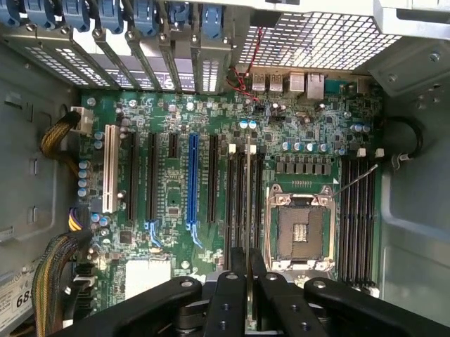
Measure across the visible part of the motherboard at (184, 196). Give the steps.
Actual size ≈ 31.5 cm
Edge pixels: (79, 201), (377, 187)
Size in the image = √((377 − 79)² + (201 − 187)²) = 298 px
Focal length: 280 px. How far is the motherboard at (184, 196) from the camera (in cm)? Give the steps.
Depth = focal length × actual size / size in the image = 280 × 31.5 / 298 = 29.6 cm
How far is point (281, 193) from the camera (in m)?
0.294
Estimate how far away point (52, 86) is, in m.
0.242
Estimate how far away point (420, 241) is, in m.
0.251
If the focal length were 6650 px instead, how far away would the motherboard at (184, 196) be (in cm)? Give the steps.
Depth = focal length × actual size / size in the image = 6650 × 31.5 / 298 = 702.9 cm
